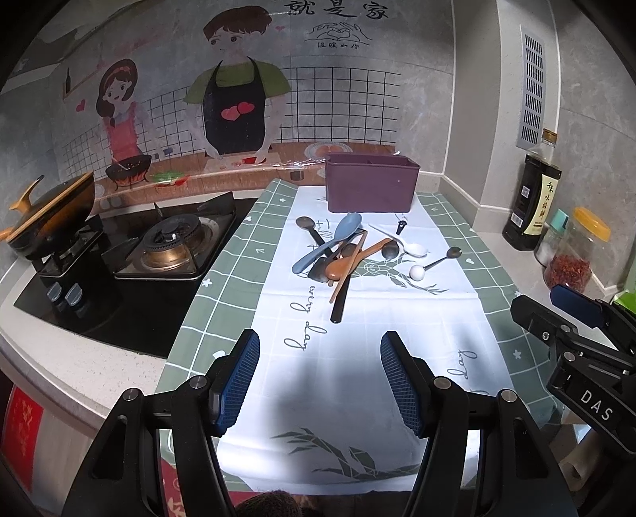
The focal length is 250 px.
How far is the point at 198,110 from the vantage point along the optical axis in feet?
1.533

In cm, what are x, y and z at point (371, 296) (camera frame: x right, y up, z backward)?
(6.6, -3.5, -30.5)

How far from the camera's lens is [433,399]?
0.067 m

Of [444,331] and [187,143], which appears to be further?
[187,143]

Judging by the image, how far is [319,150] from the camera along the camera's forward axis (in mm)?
553

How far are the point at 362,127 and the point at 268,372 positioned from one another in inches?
21.75

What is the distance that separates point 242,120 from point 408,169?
1.331ft

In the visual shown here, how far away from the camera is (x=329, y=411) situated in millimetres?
190

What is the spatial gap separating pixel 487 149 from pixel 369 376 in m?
0.474

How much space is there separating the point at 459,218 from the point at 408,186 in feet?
0.455

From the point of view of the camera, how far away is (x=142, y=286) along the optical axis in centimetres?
31.0

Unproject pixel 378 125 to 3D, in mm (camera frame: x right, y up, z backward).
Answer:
(144, 349, -507)

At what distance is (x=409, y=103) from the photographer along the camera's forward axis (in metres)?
0.464

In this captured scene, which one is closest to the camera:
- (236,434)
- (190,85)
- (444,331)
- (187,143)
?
(236,434)

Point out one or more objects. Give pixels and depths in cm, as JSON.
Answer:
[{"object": "wooden spoon", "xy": [339, 268], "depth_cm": 32.9}, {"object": "white-ended metal spoon", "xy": [435, 265], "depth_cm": 35.5}, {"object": "long black handle", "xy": [341, 298], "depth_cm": 30.2}, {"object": "gas hob", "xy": [175, 249], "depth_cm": 35.1}, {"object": "white spoon", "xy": [413, 249], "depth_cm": 38.2}, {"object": "blue spoon", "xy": [348, 227], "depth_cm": 39.7}]

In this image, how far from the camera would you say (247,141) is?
21.02 inches

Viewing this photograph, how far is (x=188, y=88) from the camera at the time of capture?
0.424 metres

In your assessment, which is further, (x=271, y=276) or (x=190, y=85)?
(x=190, y=85)
